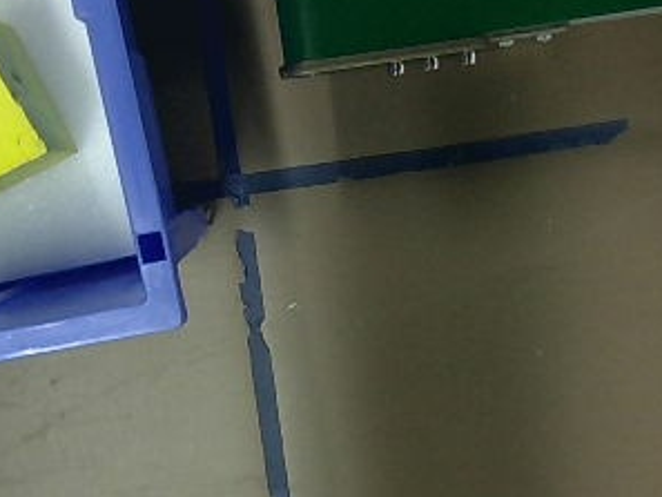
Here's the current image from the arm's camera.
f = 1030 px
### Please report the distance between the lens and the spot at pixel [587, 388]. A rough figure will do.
20 inches.

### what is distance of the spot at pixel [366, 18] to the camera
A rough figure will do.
Approximately 16 inches.

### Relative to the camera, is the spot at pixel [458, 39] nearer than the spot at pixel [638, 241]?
Yes

